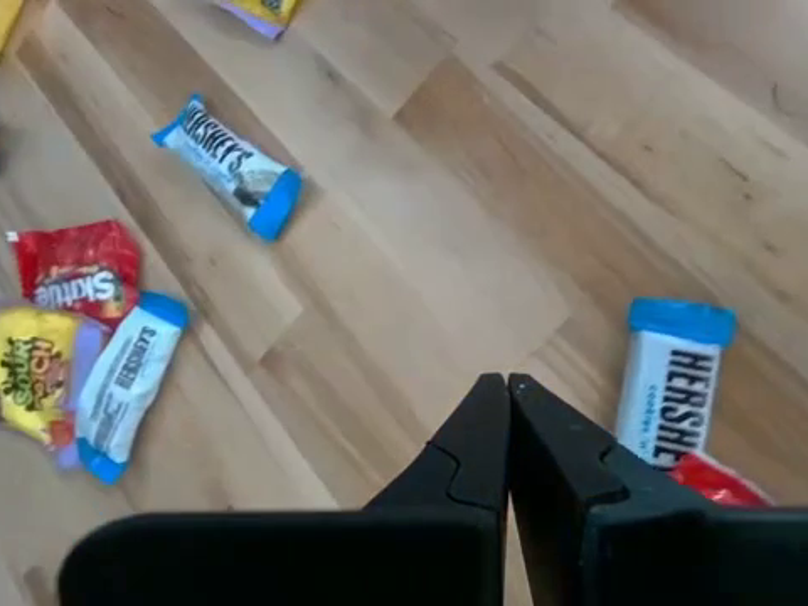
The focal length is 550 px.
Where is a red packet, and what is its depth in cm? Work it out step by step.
Pixel: (79, 268)
Edge pixels: (72, 227), (84, 316)
Span in the image = √((84 - 72)² + (316 - 227)²) = 90 px
True span ≈ 5.0 cm
Depth = focal length · true span / span in the image = 550 · 5.0 / 90 = 30.6 cm
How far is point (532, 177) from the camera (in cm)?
21.7
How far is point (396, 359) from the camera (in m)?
0.229
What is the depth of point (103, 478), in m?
0.260
